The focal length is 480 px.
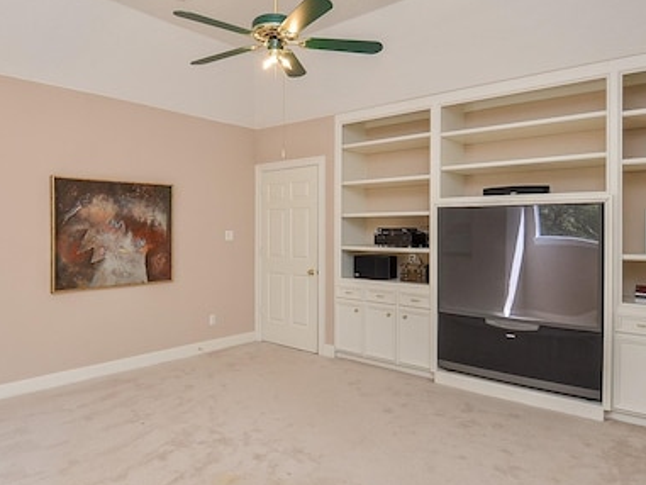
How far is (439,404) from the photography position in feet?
12.7

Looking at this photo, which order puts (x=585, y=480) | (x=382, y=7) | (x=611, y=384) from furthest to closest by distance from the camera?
(x=382, y=7)
(x=611, y=384)
(x=585, y=480)

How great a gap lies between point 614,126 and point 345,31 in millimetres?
2465

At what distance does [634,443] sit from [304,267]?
331 centimetres

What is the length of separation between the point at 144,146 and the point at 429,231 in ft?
9.57

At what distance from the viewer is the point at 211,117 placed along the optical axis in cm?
534

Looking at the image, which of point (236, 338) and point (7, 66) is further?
point (236, 338)

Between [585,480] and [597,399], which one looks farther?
[597,399]

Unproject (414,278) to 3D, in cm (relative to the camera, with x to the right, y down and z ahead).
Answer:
(89, 36, 481)

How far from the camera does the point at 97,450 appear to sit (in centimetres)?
289

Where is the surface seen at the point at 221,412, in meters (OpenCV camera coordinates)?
(-0.77, 1.27, 3.54)

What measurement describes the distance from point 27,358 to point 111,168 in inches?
72.0

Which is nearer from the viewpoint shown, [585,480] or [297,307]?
[585,480]

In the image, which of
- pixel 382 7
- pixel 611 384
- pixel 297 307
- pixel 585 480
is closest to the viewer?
pixel 585 480

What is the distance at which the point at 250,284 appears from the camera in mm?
5844

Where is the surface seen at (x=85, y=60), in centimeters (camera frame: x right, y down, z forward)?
(-212, -162, 415)

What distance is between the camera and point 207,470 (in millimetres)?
2693

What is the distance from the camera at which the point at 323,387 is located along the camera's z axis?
4203mm

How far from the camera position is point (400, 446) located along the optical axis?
3.08 meters

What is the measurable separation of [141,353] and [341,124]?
122 inches

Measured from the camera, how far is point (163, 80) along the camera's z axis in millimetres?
4764

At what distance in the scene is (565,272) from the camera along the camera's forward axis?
371 centimetres

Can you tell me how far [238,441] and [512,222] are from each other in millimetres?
2636
